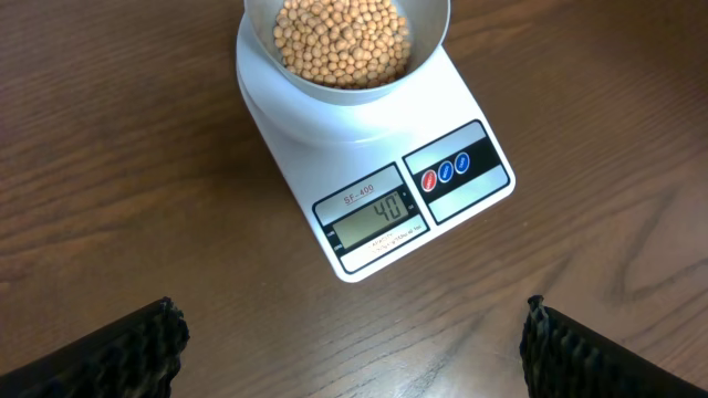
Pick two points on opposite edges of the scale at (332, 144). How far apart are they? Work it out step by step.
True span ≈ 15.1 cm
Edge pixels: (271, 152), (462, 80)
Span in pixels = √((462 - 271)² + (152 - 80)²) = 204 px
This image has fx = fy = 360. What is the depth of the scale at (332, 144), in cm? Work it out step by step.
Depth = focal length × true span / span in pixels = 360 × 15.1 / 204 = 26.6 cm
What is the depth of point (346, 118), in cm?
24.1
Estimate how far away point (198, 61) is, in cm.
28.0
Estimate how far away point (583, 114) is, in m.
0.301
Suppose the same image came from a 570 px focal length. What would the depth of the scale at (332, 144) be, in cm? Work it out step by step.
Depth = focal length × true span / span in pixels = 570 × 15.1 / 204 = 42.2 cm
